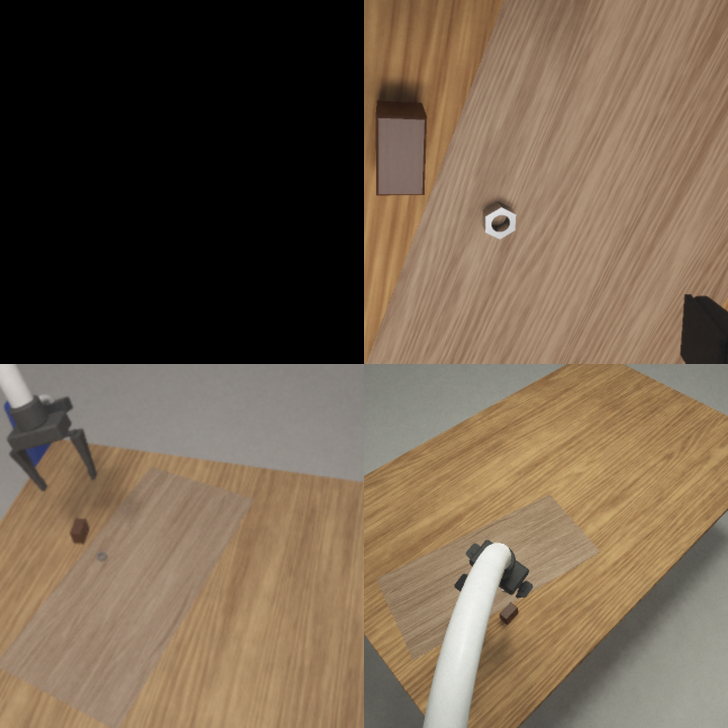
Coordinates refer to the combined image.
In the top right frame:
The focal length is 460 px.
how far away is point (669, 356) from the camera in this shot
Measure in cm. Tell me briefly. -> Around 40 centimeters.
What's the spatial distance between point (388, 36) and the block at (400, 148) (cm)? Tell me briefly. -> My estimate is 6 centimeters.
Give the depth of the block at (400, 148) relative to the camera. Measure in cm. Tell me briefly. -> It's 22 centimeters away.
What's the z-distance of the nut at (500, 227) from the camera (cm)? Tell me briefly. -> About 29 centimeters.
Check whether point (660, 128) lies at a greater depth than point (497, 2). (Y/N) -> Y
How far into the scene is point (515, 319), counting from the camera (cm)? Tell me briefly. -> About 33 centimeters.
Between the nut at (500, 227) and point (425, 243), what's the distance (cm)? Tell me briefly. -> roughly 5 centimeters
